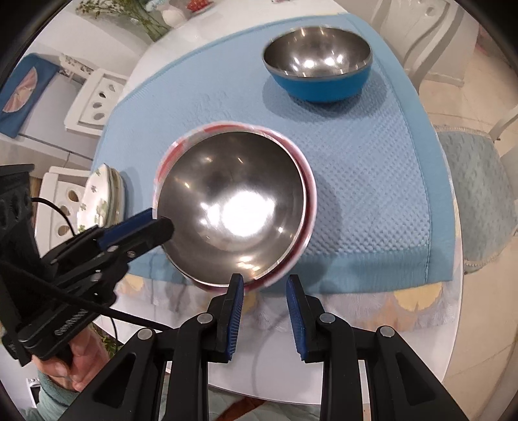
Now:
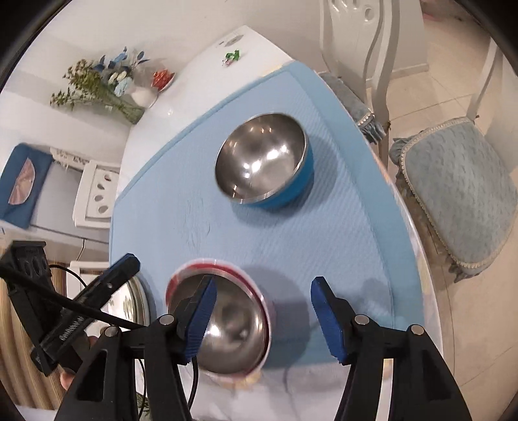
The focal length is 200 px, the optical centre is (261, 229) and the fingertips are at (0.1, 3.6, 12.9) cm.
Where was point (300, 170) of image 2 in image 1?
[357, 73]
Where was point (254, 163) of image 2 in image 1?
[307, 61]
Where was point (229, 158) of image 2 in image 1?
[281, 49]
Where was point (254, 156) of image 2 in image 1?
[310, 55]
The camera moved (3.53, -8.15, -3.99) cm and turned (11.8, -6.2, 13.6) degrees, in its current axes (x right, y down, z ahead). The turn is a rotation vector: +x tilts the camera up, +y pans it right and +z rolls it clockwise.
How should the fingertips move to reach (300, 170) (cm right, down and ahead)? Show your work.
In image 1: (357, 73)
Lens distortion: too large to triangulate
Depth by eye ≈ 17.6 cm
Right of the camera ≈ 3.7 cm
Down from the camera ≈ -5.5 cm
From the fingertips = (right, down, depth) − fingertips = (3.7, -5.5, 17.6) − (0.1, 3.6, 12.9) = (3.6, -9.1, 4.7) cm
Between the fingers? no
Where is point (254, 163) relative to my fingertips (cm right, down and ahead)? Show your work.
In image 1: (307, 61)
Lens distortion: too large to triangulate
Depth by eye ≈ 24.0 cm
Right of the camera ≈ -0.8 cm
Down from the camera ≈ -8.3 cm
From the fingertips = (right, down, depth) − fingertips = (-0.8, -8.3, 24.0) − (0.1, 3.6, 12.9) = (-0.9, -11.9, 11.1) cm
Between the fingers? no
